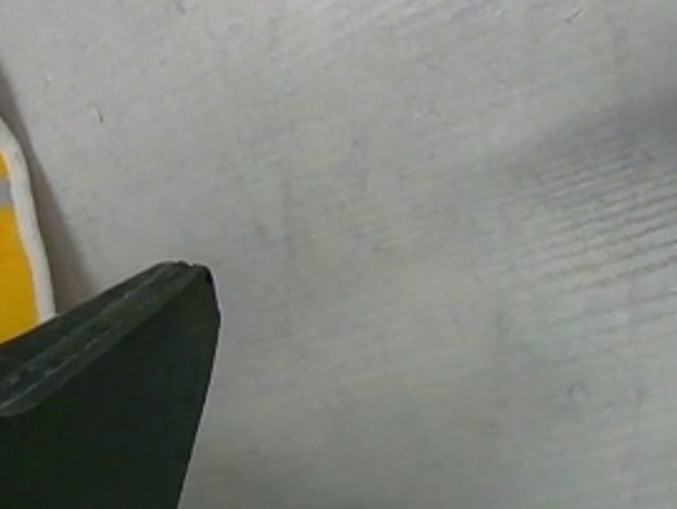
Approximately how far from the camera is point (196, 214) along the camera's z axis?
0.25 meters

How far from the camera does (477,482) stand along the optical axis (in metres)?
0.23

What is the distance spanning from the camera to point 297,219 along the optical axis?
232 millimetres

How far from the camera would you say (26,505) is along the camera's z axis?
9.7cm

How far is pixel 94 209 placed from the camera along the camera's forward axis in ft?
0.86

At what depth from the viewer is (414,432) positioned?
23.8cm

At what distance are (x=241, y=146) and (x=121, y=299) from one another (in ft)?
0.35

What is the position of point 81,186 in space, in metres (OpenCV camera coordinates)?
(-0.064, -0.018, 0.261)

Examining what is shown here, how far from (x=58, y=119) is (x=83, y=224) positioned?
0.091 feet

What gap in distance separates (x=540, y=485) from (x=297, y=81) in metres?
0.11

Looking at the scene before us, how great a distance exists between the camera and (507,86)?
19.5 cm

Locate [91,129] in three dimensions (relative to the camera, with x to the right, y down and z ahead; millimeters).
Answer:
(-60, -31, 252)

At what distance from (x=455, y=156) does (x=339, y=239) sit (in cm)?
3.7

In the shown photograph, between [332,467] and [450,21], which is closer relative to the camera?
[450,21]

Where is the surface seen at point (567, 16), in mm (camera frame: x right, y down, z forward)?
(44, -46, 183)

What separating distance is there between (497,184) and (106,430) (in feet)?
0.36

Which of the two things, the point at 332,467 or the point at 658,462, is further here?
the point at 332,467

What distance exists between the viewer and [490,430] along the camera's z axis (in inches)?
8.95

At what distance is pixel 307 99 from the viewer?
219mm

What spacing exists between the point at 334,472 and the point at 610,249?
0.10 meters

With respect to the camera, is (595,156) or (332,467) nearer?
(595,156)
